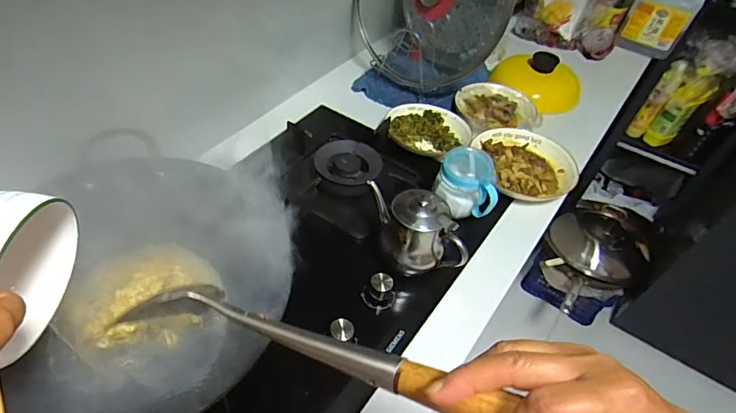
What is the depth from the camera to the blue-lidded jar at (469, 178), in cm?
74.2
